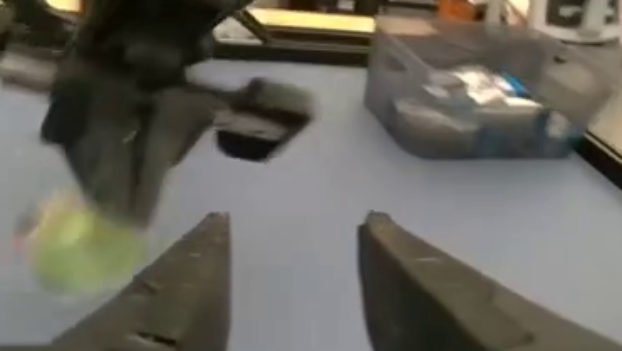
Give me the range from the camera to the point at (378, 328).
approximately 9.0 cm
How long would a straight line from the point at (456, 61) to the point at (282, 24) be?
approximately 20.2 cm
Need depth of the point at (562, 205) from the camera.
approximately 46.1 cm
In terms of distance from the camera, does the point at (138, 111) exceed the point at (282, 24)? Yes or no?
no
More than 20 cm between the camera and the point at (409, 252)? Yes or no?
no
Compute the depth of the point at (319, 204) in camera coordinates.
approximately 39.4 cm
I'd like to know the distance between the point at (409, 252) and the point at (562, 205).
approximately 41.5 cm
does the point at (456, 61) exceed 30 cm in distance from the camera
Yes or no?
yes
